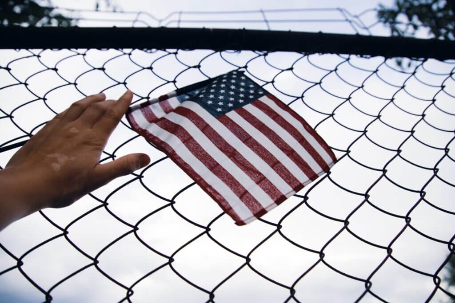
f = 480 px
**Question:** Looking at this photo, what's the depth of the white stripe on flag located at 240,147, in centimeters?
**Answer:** ~60.3 cm

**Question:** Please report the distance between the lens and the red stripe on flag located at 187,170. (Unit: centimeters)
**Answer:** ~56.7 cm

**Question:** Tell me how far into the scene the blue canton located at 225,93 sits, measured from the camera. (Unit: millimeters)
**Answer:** ~665 mm

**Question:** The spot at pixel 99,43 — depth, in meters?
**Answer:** ~0.714 m

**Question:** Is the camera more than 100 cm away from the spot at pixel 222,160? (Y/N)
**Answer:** N

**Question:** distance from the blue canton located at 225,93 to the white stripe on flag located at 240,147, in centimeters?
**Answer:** ~9.9 cm

